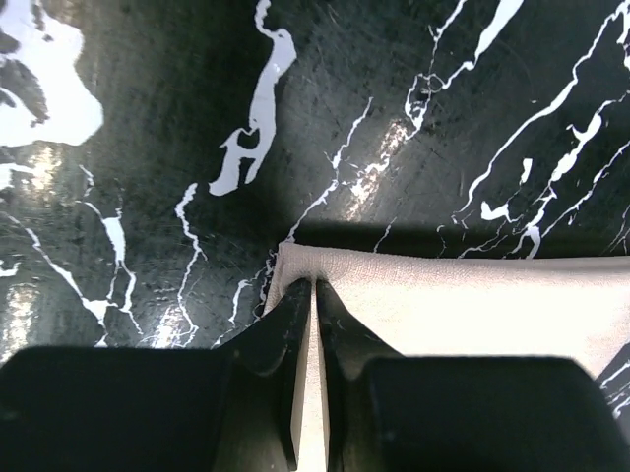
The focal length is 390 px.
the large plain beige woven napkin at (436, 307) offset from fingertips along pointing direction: 1.2 cm
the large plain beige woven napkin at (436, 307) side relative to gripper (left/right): right
